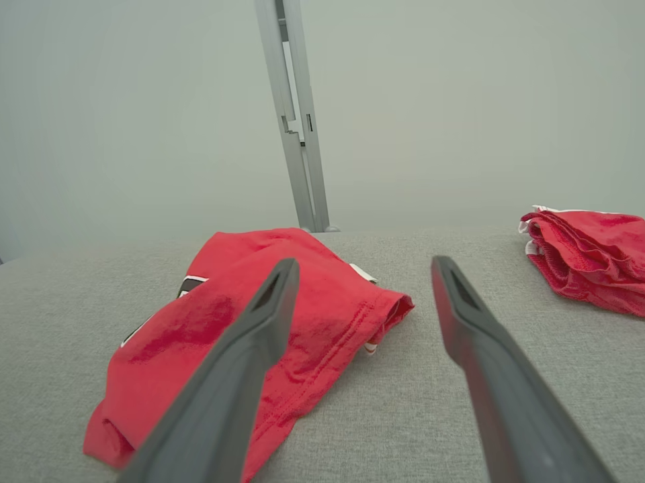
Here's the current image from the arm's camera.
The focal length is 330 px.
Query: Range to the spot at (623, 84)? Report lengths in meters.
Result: 0.565 m
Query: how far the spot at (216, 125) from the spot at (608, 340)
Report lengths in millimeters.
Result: 760 mm
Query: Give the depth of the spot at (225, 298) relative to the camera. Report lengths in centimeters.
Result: 23.6 cm
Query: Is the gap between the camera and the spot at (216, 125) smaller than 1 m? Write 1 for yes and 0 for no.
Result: 1
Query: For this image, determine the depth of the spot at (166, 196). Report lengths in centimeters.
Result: 85.1 cm
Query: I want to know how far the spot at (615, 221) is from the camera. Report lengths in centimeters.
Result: 34.4 cm
